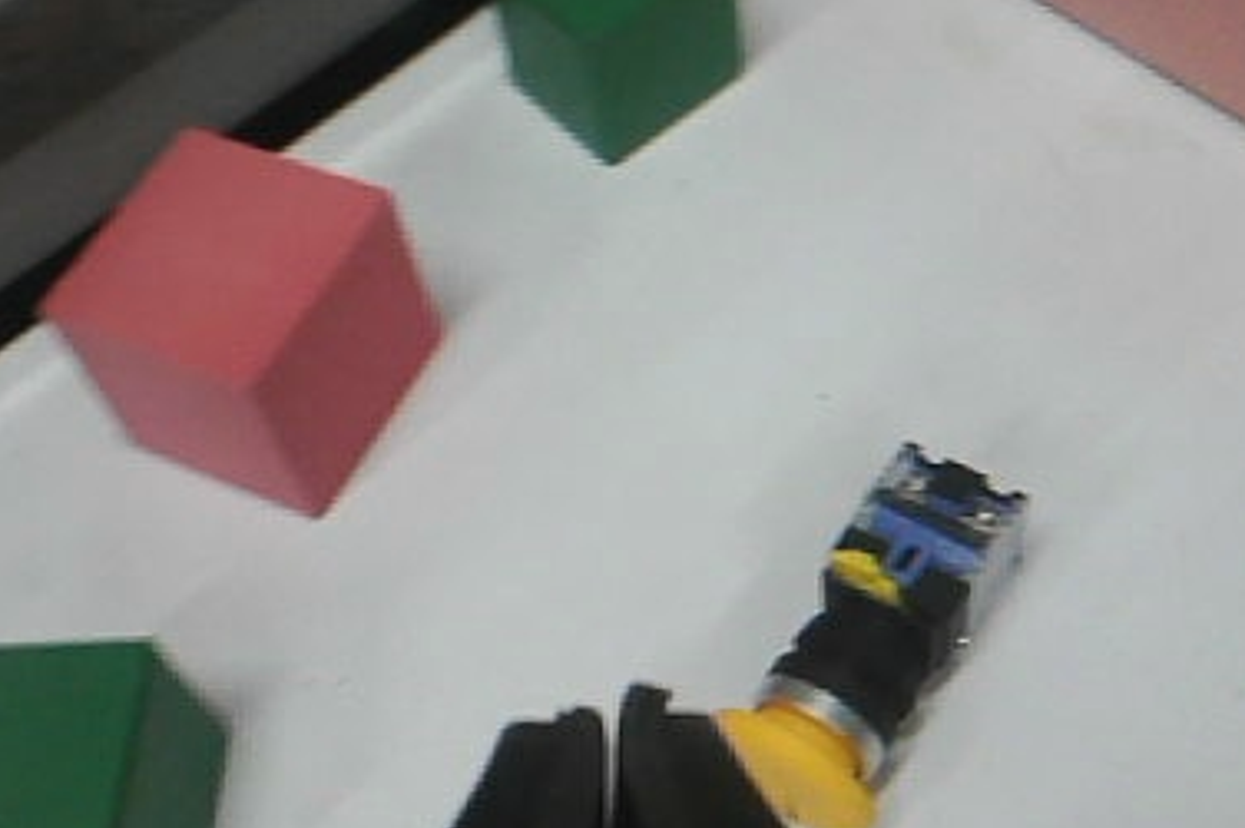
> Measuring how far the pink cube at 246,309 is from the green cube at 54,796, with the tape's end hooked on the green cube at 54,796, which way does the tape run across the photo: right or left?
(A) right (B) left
A
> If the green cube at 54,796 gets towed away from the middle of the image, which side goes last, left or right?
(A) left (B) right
B
